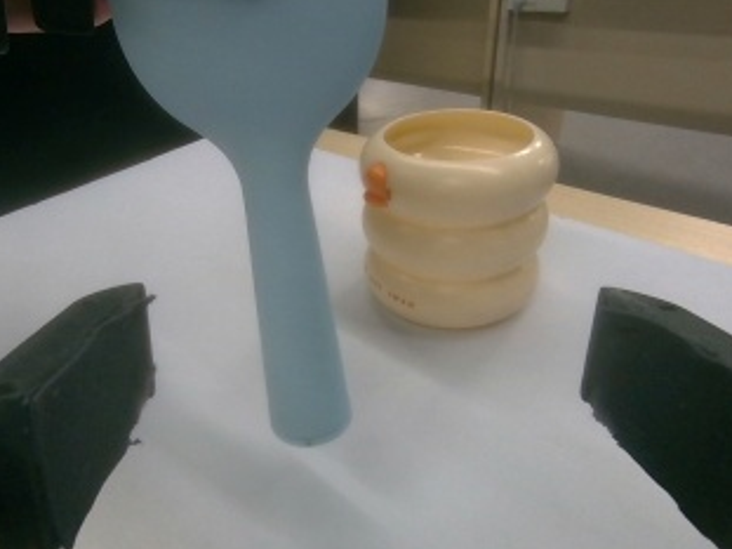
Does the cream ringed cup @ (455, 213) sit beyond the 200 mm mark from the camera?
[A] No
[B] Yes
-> B
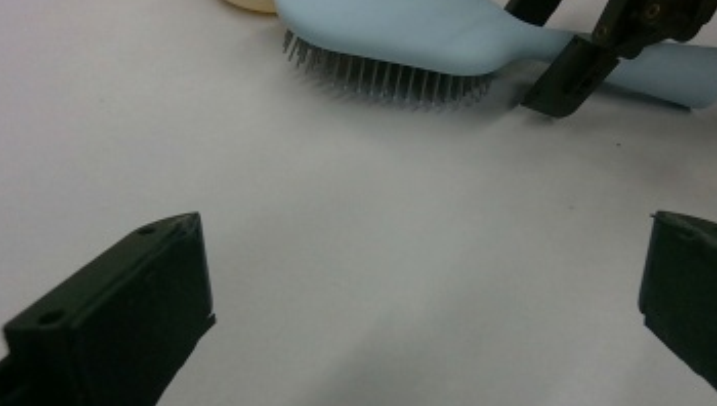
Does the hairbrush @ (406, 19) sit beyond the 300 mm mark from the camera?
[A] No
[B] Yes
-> A
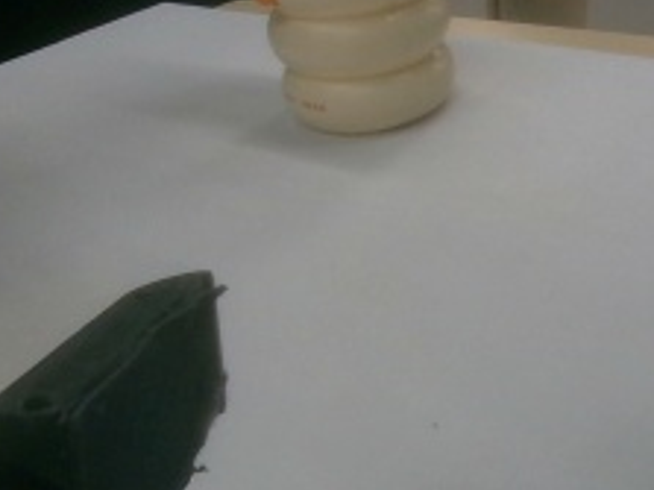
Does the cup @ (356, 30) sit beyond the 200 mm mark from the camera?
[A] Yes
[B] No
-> A
